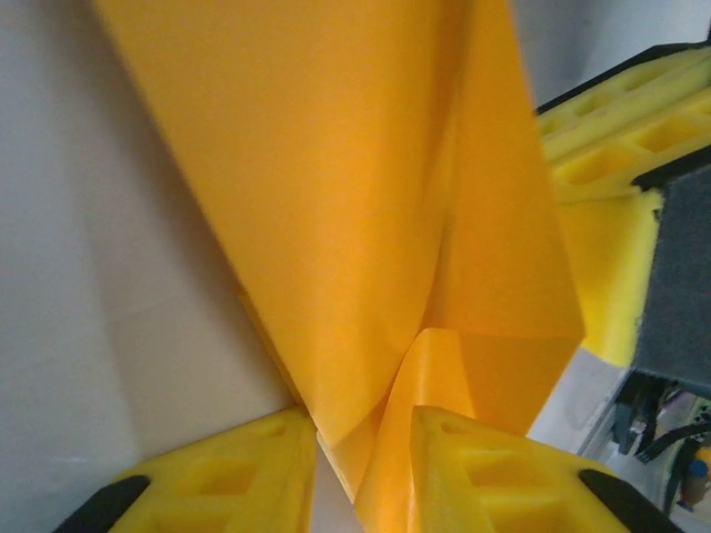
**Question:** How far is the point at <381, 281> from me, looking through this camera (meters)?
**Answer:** 0.092 m.

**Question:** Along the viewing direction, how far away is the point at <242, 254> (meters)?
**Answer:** 0.070 m.

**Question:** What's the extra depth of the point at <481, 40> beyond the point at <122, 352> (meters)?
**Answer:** 0.024 m.

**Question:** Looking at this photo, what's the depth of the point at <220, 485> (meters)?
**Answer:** 0.071 m.

